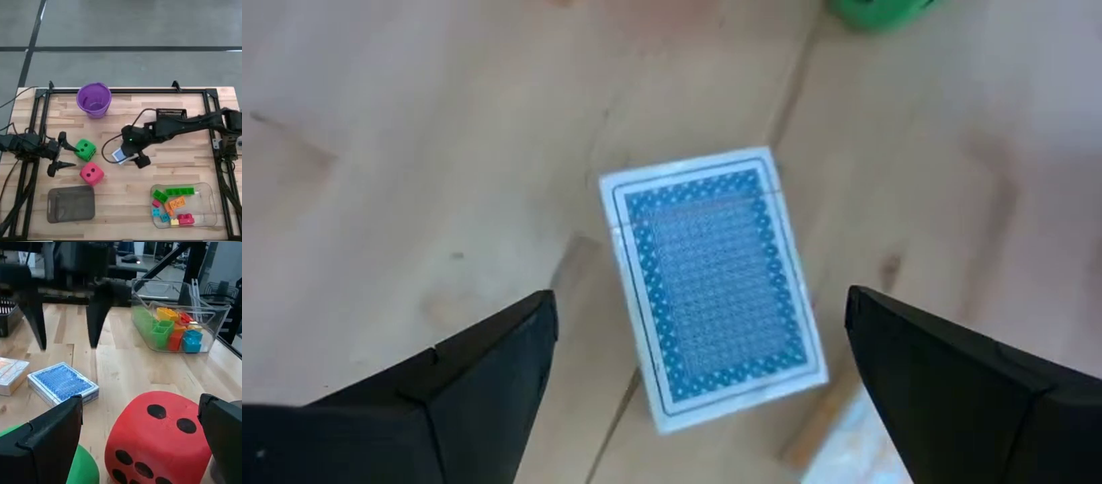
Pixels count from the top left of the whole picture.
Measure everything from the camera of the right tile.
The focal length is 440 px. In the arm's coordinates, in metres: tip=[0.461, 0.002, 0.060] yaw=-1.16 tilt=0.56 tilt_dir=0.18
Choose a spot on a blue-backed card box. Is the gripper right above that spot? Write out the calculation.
Blue-backed card box: at (713, 288)
Going straight down, the gripper lands at: (680, 314)
Gap right in the image ~ 0.012 m
Gap up in the image ~ 0.009 m
Image right, in the arm's axes = (cos(yaw), sin(yaw)) = (cos(-1.16), sin(-1.16)) = (0.399, -0.917)
Image up, in the arm's axes = (-sin(yaw), cos(yaw)) = (0.917, 0.399)
Move = gap right * image right + gap up * image up = 0.012 * (0.399, -0.917) + 0.009 * (0.917, 0.399) = (0.013, -0.007) m
Goal = tip + move = (0.461, 0.002) + (0.013, -0.007) = (0.474, -0.005) m
Length of the move = sqrt(0.013**2 + (-0.007)**2) = 0.015 m
Lined up (within 0.02 m)? 0.015 < 0.02, so yes
